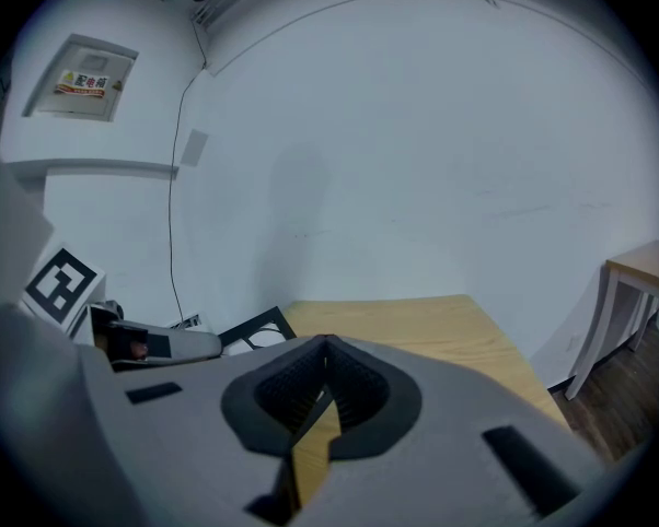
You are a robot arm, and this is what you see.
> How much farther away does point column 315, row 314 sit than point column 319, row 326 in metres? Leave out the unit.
0.068
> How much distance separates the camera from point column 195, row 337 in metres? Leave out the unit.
0.118
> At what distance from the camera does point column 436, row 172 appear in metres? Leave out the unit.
0.382
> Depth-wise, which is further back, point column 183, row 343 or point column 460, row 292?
point column 460, row 292
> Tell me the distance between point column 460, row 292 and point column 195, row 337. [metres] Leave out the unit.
0.605
